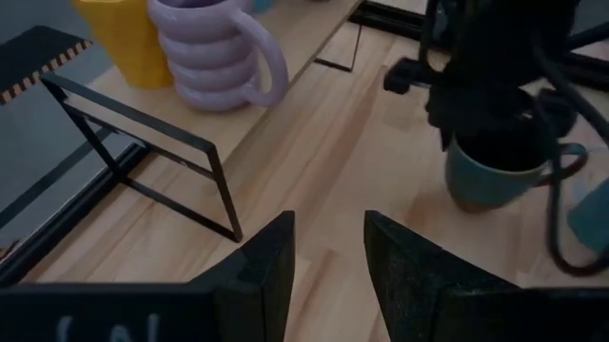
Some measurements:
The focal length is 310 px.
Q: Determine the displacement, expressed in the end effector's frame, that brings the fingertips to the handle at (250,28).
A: Move 2.1 in left, 3.2 in up and 6.5 in forward.
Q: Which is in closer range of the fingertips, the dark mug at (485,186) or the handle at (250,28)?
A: The handle is the closer one.
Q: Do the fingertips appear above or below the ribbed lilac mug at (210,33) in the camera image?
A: In the camera image, the fingertips are below the ribbed lilac mug at (210,33).
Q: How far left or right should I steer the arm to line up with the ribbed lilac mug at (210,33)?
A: 3.4 in left or so.
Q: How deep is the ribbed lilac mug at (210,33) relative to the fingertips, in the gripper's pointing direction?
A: It's 6.7 in.
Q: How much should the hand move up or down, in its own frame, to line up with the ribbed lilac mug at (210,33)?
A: Move 3.0 in up.
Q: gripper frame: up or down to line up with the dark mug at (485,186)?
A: Move down.
